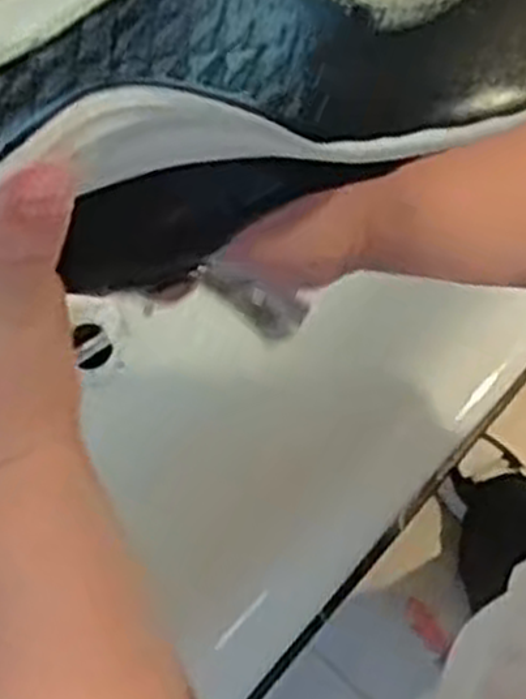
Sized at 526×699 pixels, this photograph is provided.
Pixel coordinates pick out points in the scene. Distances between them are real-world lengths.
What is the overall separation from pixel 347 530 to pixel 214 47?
477mm

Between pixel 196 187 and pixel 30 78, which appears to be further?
pixel 196 187

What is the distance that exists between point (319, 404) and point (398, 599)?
0.77 metres

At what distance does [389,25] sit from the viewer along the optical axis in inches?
9.49

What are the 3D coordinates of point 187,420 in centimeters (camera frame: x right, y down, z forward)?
(-5.0, 4.7, 68.4)

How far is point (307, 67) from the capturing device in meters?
0.24

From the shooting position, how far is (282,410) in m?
0.69

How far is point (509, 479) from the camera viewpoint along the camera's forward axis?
134.8 cm

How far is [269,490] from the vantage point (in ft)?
2.24

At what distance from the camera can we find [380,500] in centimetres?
67.9

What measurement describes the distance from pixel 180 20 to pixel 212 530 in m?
0.47

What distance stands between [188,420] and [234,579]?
106 mm

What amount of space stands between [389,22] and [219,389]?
0.46 meters

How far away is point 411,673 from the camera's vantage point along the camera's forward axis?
1.35 meters

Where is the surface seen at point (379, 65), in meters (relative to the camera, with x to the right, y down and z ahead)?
(0.027, -0.066, 0.243)

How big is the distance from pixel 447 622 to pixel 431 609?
0.03 m

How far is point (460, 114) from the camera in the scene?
0.805 ft

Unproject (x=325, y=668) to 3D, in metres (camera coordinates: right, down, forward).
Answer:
(0.079, 0.406, 1.340)

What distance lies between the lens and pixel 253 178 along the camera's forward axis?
26.9cm

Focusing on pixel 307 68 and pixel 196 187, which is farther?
pixel 196 187
